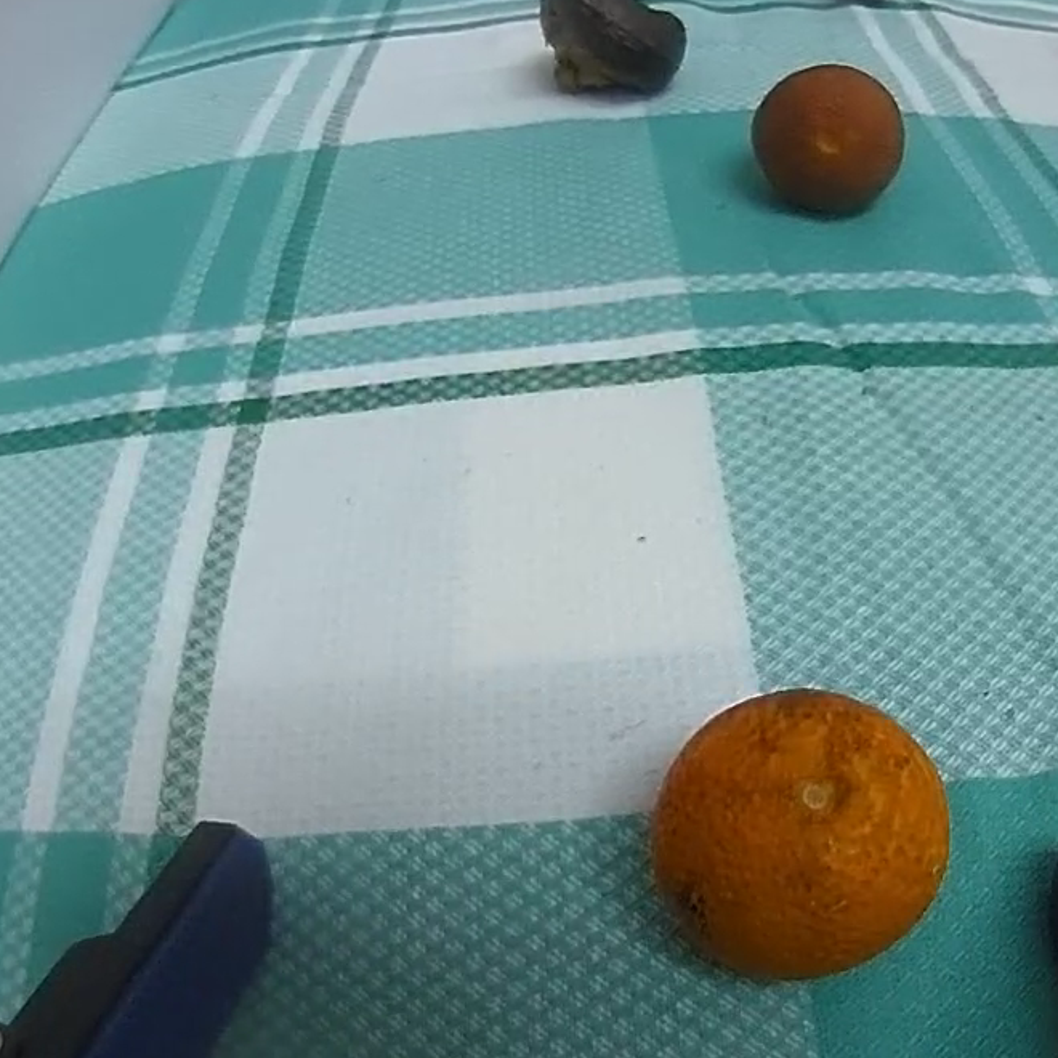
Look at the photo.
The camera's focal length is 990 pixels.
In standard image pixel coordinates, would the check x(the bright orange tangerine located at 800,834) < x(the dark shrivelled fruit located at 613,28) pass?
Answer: No
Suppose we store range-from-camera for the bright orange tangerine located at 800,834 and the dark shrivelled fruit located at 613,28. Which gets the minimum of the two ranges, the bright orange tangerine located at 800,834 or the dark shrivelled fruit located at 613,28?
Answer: The bright orange tangerine
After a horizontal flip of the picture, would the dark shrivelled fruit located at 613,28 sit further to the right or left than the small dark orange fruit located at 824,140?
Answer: Right
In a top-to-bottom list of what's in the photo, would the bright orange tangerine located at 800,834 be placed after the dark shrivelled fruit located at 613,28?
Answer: Yes
